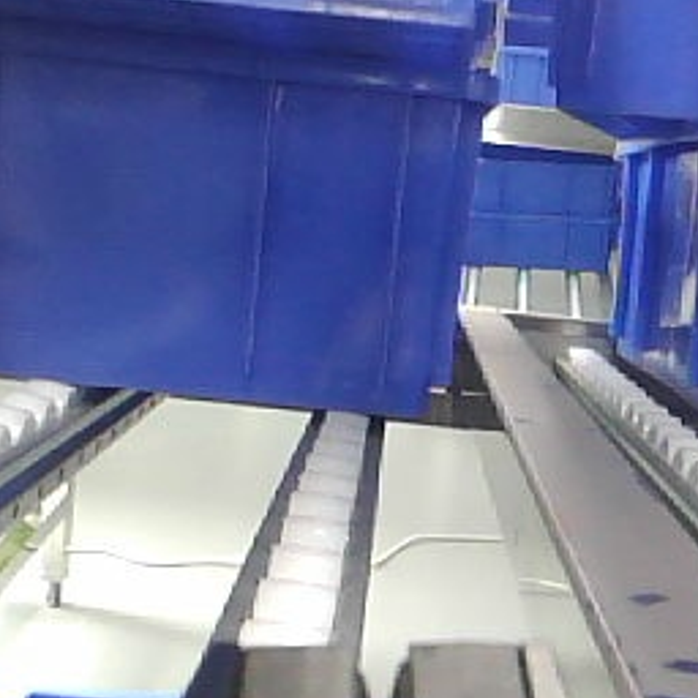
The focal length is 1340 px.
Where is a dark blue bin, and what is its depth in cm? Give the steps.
Position in the image: (74, 203)
Edges: (93, 382), (131, 35)
Size in the image = √((131 - 93)² + (382 - 35)²) = 349 px
Actual size ≈ 16.9 cm
Distance from the camera = focal length × actual size / size in the image = 1340 × 16.9 / 349 = 64.9 cm
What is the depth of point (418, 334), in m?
0.652
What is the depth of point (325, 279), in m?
0.651
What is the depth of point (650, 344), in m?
0.999
